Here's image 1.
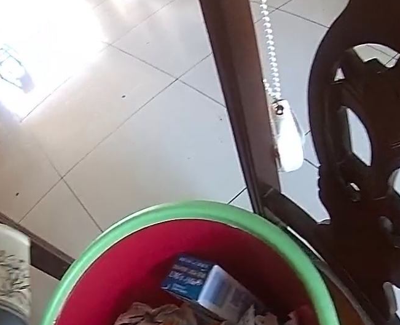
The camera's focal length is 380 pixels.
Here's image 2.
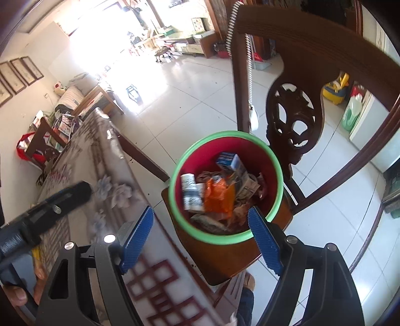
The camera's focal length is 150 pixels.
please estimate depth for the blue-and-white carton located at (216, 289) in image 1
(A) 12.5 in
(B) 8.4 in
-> (A)
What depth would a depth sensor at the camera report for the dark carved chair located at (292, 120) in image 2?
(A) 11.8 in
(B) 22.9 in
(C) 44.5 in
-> (A)
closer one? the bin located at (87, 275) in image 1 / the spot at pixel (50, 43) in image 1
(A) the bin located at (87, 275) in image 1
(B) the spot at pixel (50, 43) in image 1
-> (A)
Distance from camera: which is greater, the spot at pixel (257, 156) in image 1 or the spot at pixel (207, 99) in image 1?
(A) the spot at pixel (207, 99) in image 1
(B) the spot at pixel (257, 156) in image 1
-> (A)
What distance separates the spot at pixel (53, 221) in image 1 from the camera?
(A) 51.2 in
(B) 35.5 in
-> (A)
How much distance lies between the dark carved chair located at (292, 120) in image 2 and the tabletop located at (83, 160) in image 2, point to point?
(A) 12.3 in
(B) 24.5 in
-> (B)
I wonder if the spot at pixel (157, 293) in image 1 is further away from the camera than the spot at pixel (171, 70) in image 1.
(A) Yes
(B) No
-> (B)
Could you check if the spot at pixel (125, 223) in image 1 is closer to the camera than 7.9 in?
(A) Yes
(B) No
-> (B)
